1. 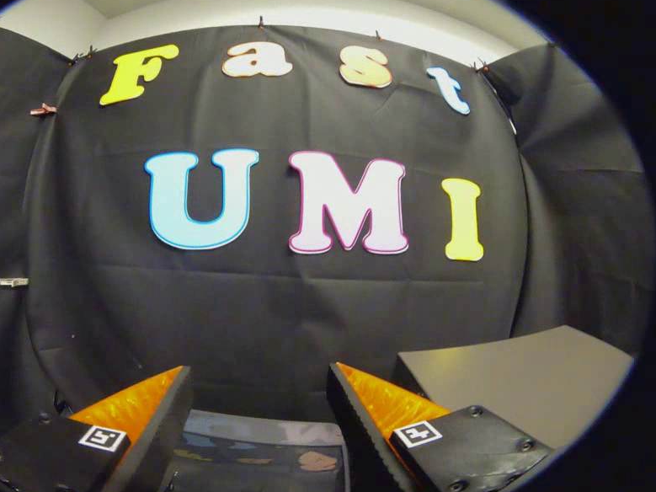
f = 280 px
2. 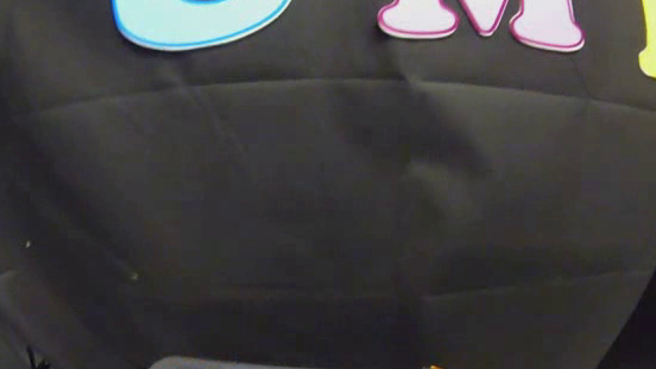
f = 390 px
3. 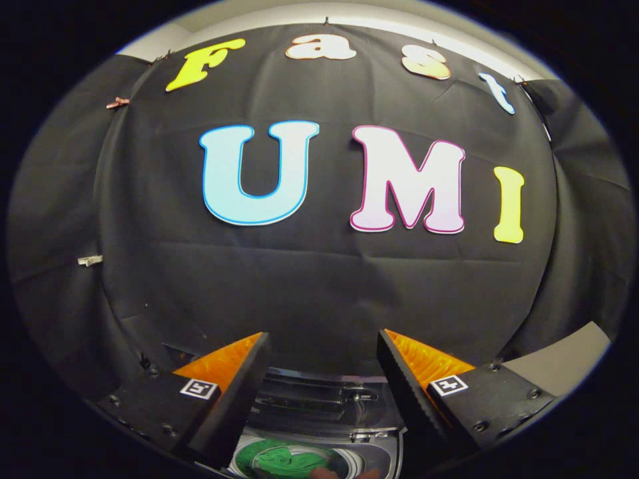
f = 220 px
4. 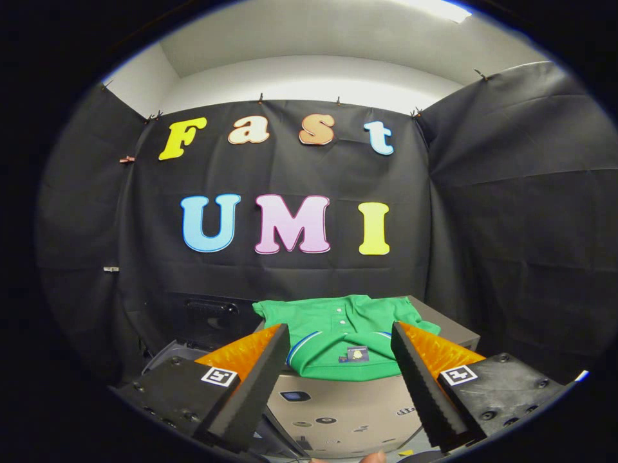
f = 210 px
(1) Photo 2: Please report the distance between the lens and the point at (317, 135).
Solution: It's 42.9 centimetres away.
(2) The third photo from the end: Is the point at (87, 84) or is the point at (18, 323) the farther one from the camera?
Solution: The point at (18, 323) is the farther one.
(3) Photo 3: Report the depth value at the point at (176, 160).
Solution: The point at (176, 160) sits about 51.5 centimetres away.
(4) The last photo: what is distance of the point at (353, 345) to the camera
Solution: About 27.2 centimetres.
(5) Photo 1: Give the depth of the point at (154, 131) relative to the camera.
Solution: Maybe 59.3 centimetres.
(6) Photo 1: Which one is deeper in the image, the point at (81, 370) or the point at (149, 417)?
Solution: I'd go with the point at (81, 370).
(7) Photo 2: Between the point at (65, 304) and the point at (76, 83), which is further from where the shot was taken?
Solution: the point at (65, 304)
